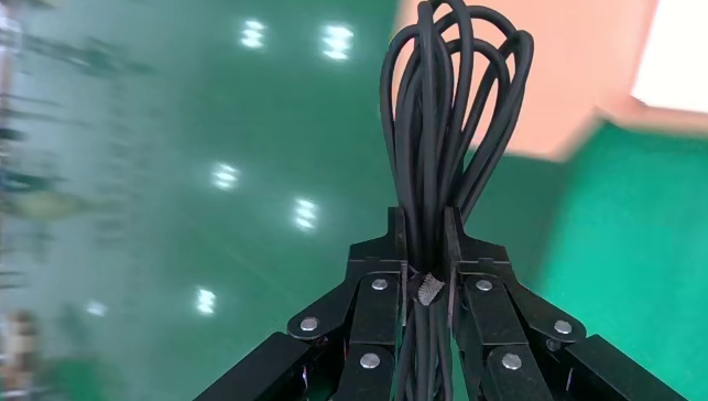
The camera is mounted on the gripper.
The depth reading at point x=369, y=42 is 601 millimetres.
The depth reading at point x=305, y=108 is 707 millimetres.
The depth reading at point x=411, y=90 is 157 millimetres.
